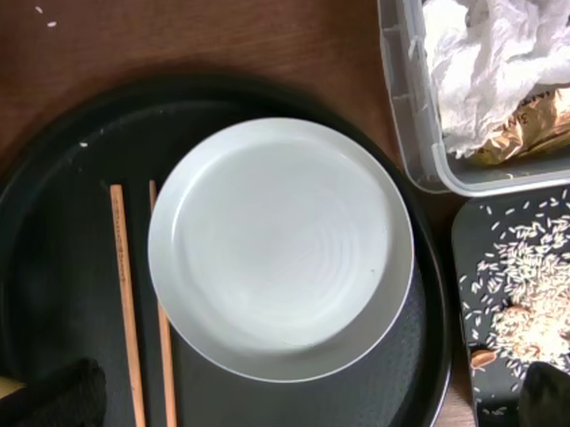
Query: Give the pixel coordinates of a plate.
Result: (280, 244)
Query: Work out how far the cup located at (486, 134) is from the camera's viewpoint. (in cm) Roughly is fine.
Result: No cup in view, so I can't say.
